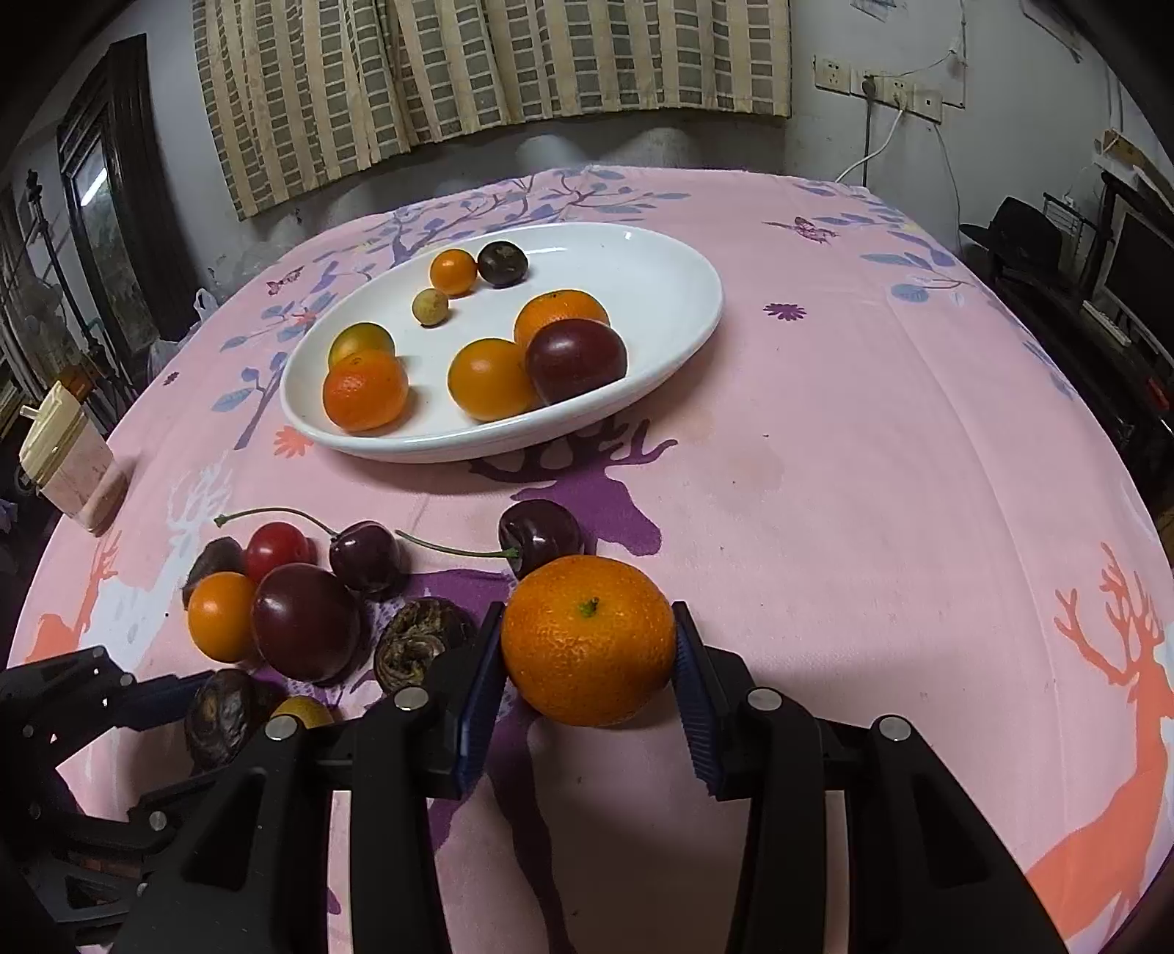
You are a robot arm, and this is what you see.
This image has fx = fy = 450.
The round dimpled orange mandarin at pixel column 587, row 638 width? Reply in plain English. The round dimpled orange mandarin at pixel column 587, row 638 is roughly 1.6 in across.
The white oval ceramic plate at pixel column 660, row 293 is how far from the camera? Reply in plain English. The white oval ceramic plate at pixel column 660, row 293 sits 9.9 in from the camera.
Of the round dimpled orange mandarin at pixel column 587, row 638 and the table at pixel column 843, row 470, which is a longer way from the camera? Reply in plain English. From the camera's viewpoint, the farther of the round dimpled orange mandarin at pixel column 587, row 638 and the table at pixel column 843, row 470 is the table.
